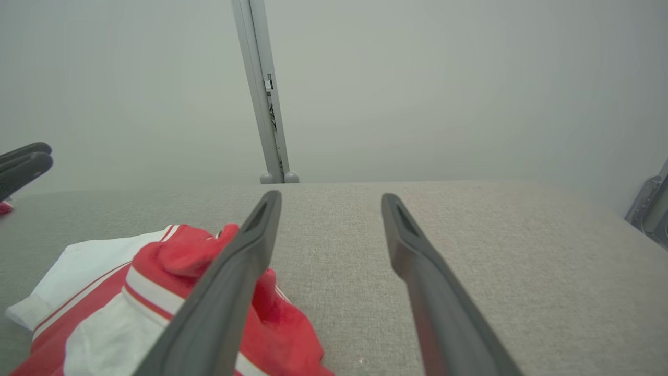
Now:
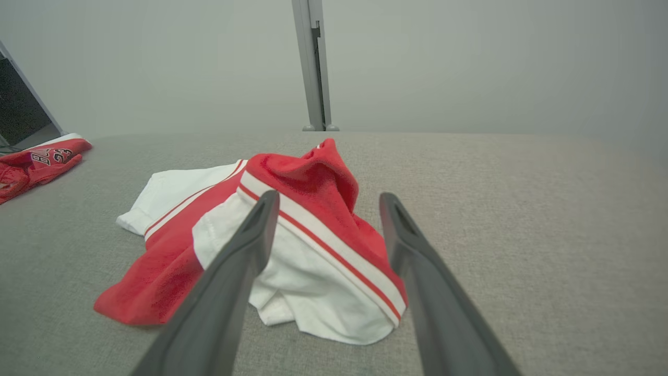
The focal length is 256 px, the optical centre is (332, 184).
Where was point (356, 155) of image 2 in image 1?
[302, 213]
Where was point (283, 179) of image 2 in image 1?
[175, 275]
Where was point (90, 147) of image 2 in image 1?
[9, 210]
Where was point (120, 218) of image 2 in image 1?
[9, 310]
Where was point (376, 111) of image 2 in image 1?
[333, 158]
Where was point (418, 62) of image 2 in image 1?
[369, 112]
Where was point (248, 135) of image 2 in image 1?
[189, 192]
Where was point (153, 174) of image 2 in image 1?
[68, 246]
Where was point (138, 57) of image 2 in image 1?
[81, 109]
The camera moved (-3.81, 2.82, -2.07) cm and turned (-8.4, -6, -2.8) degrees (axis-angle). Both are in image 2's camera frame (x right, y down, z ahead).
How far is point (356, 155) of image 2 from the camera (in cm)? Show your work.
Match in image 1: (302, 213)
Lens distortion: small
Corrected for the turn = (302, 213) rotated by (8.4, 6, 2.8) degrees = (329, 174)
Shift in x = 329 - 356 = -27 px
Pixels from centre = 329 - 332 = -3 px
Depth = (focal length * move right - pixels from centre * move ahead) / shift = (256 * (-3.81) - (-3) * (-2.07)) / (-27) = (-975.36 - 6.21) / (-27) = -981.57 / (-27) = 36.4 cm
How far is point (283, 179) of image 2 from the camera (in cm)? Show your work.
Match in image 1: (175, 275)
Lens distortion: small
Corrected for the turn = (175, 275) rotated by (8.4, 6, 2.8) degrees = (212, 224)
Shift in x = 212 - 283 = -71 px
Pixels from centre = 212 - 332 = -120 px
Depth = (focal length * move right - pixels from centre * move ahead) / shift = (256 * (-3.81) - (-120) * (-2.07)) / (-71) = (-975.36 - 248.4) / (-71) = -1223.76 / (-71) = 17.2 cm
